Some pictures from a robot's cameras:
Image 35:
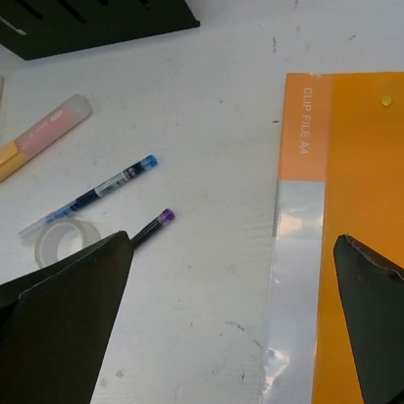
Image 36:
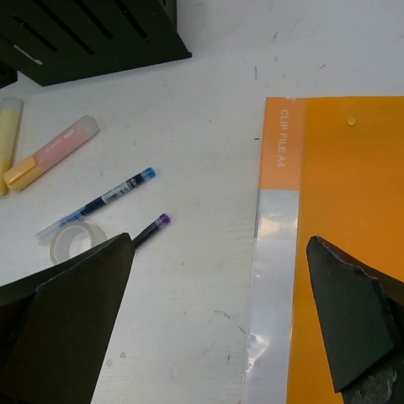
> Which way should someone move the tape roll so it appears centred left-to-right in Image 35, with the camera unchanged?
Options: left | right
right
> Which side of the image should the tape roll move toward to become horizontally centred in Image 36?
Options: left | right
right
